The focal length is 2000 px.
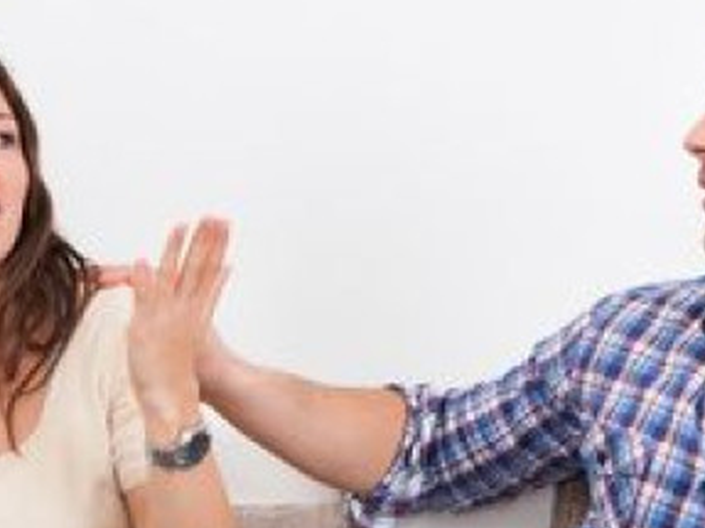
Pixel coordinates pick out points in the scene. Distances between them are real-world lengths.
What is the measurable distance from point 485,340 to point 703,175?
0.54 metres

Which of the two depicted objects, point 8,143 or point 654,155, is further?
point 654,155

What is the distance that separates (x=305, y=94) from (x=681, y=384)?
726mm

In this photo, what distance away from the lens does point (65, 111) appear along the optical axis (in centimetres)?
253

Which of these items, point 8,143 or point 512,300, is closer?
point 8,143

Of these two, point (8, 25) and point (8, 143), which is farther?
point (8, 25)

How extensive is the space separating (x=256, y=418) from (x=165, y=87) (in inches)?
25.0

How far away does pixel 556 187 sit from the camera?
2450 mm

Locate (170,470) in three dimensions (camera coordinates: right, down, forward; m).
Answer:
(-0.16, 0.18, 1.75)

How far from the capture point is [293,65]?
249 cm

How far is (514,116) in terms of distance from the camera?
2455 mm

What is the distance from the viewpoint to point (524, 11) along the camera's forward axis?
246 cm

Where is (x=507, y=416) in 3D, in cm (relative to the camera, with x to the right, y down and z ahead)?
(16, 16, 205)

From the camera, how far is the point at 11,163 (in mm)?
1934

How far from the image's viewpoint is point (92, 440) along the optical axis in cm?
189

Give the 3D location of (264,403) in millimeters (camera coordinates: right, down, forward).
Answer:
(-89, 141, 2019)

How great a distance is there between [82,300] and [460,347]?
623 mm

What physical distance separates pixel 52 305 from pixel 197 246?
285 mm

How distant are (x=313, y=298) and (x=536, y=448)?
1.67ft

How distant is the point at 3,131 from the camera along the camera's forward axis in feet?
6.41

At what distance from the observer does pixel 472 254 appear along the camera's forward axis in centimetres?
246
